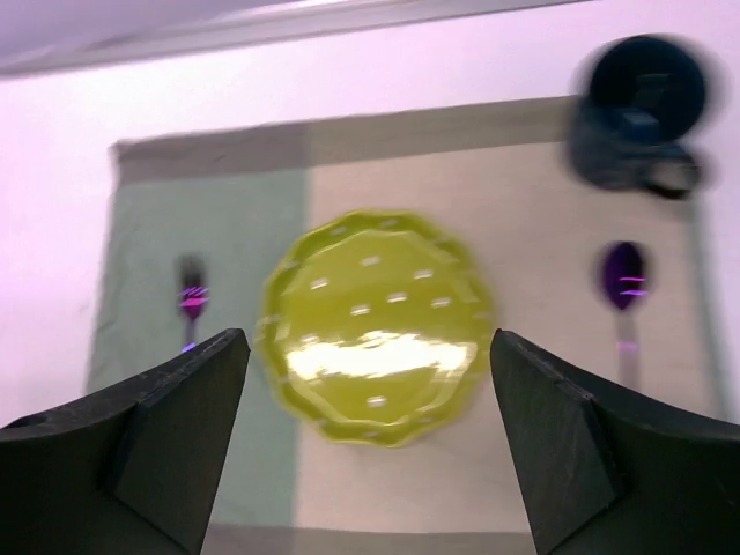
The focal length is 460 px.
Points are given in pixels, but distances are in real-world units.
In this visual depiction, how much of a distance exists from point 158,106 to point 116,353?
256 millimetres

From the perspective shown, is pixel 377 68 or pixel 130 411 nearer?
pixel 130 411

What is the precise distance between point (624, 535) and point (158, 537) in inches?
3.37

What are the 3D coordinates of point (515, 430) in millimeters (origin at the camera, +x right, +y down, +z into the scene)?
(41, 43, 125)

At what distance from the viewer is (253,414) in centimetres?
38.2

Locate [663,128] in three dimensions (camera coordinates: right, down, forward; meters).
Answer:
(0.224, -0.111, 0.340)

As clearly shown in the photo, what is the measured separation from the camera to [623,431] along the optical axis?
0.070m

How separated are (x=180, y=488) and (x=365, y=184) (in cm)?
33.9

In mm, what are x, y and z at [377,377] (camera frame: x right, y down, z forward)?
(9, 81, 363)

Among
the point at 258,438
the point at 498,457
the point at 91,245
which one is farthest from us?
the point at 91,245

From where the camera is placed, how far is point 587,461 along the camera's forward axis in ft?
0.270

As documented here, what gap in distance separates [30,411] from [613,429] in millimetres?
507

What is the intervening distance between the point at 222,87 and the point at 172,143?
7.7 centimetres

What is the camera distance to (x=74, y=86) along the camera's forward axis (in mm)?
504

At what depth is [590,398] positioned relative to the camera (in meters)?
0.086

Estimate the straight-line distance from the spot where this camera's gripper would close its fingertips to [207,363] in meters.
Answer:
0.052

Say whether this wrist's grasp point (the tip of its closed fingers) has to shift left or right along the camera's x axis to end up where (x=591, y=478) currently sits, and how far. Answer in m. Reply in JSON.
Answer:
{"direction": "right", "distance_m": 0.040}

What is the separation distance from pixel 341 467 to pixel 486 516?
11.4 cm

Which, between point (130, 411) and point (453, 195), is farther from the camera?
point (453, 195)

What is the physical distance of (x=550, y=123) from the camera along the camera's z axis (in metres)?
0.392

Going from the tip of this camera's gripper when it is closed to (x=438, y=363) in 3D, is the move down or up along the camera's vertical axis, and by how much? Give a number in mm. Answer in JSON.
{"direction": "down", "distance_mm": 48}

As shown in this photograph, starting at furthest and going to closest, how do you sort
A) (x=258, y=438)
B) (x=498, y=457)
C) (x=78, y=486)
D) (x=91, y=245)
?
(x=91, y=245) > (x=258, y=438) > (x=498, y=457) > (x=78, y=486)

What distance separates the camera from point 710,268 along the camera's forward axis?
0.344m

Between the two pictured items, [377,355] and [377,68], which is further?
[377,68]

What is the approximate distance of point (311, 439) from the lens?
0.369 m

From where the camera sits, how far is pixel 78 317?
0.435 m

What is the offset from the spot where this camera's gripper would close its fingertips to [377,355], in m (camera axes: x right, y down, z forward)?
(0.009, 0.044, 0.219)
